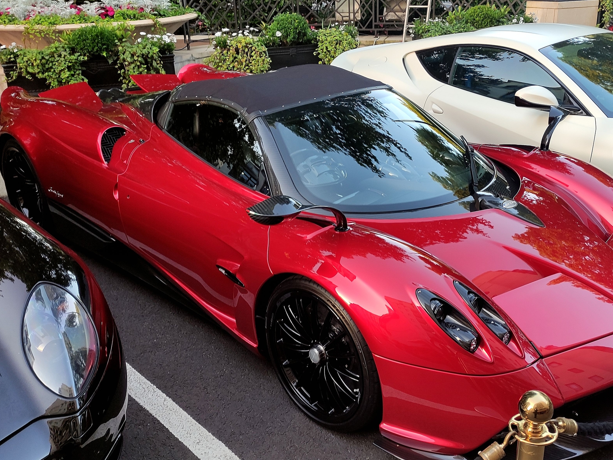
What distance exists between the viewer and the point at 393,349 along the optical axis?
2.23 meters

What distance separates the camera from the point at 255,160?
3.03m

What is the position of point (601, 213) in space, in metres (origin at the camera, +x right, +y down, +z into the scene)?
(1.46, -0.08, 3.04)

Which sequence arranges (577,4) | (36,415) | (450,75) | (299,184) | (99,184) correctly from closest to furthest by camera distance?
1. (36,415)
2. (299,184)
3. (99,184)
4. (450,75)
5. (577,4)

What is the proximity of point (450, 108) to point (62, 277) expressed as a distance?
3.33m

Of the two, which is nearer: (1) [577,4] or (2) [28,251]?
(2) [28,251]

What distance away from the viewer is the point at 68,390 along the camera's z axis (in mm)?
2001

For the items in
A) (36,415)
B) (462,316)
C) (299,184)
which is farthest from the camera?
(299,184)

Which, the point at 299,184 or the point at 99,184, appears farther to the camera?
the point at 99,184

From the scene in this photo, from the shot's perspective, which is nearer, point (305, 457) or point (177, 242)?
point (305, 457)

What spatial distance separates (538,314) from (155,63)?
6.50 meters

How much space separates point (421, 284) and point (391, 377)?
35 cm

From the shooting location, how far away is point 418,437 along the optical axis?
225 cm

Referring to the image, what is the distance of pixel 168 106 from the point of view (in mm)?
3650

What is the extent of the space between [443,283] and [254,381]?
1203 mm

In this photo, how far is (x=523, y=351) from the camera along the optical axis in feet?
7.05

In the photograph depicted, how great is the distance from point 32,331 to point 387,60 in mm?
4154

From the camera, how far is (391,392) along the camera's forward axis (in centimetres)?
228

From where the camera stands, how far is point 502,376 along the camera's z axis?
210 cm

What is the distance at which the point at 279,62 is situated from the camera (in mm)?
8687

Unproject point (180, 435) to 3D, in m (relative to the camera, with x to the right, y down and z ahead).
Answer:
(-0.54, 0.88, 2.76)

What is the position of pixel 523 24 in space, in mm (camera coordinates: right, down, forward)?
(1718, -1629, 4887)

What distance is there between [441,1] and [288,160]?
1028 cm
